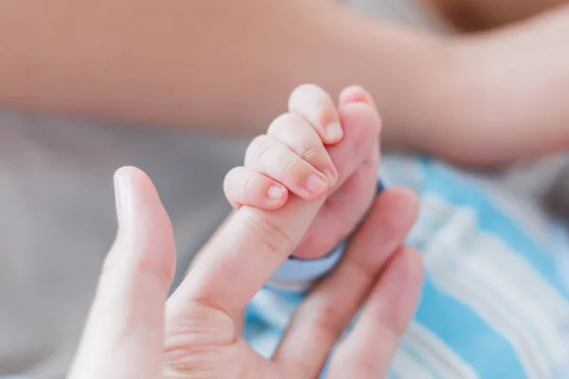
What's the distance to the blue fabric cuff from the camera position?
Approx. 257 millimetres
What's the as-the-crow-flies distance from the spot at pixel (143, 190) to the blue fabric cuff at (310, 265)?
Approx. 77 millimetres
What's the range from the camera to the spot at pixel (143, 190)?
Approx. 195 millimetres
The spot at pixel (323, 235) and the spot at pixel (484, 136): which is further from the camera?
The spot at pixel (484, 136)
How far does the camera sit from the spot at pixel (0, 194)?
Approx. 275 millimetres
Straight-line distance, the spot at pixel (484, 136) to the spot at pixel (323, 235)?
Approx. 99 millimetres
